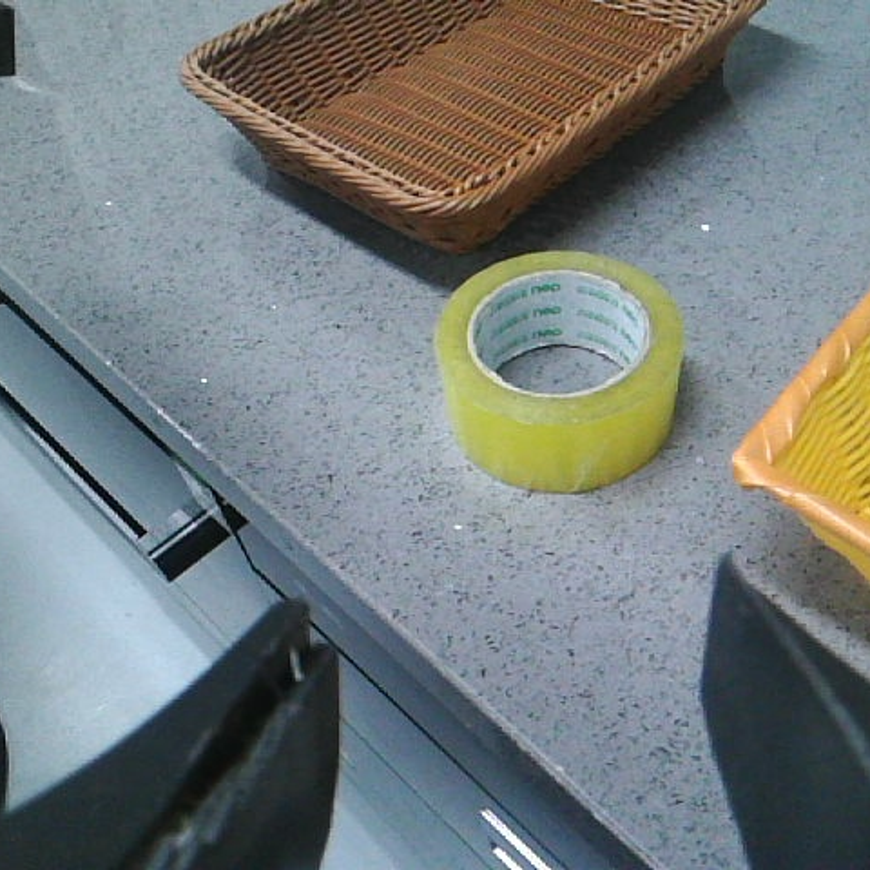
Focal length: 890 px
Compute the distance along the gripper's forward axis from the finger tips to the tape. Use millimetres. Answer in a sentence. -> In the gripper's forward direction, the gap from the tips to the tape measures 245 millimetres.
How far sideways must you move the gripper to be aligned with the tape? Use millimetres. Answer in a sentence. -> Compared with the fingertips, the tape sits off to the side by 21 millimetres right.
